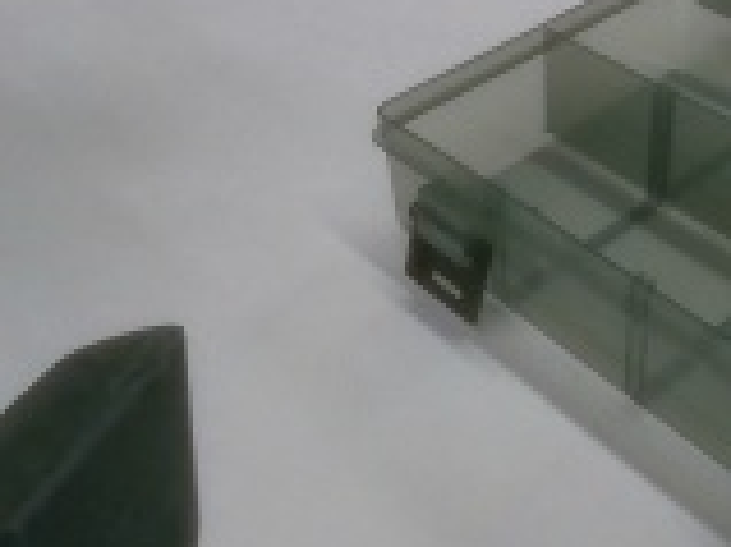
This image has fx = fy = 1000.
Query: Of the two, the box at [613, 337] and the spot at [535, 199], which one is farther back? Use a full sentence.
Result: Of the box at [613, 337] and the spot at [535, 199], the one farther from the camera is the spot at [535, 199].
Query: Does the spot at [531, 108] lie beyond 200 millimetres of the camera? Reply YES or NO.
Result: YES
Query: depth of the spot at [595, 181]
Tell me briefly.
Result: The depth of the spot at [595, 181] is 304 millimetres.
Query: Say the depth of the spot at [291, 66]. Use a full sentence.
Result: From where the picture was taken, the spot at [291, 66] is about 381 millimetres away.
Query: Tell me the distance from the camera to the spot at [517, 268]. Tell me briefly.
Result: The camera depth at the spot at [517, 268] is 250 millimetres.
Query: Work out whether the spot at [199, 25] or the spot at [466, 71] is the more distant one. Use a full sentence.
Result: Given the spot at [199, 25] and the spot at [466, 71], the farther one from the lens is the spot at [199, 25].
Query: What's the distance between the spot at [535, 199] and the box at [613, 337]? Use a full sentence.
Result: Taking depth into account, the spot at [535, 199] and the box at [613, 337] are 83 millimetres apart.
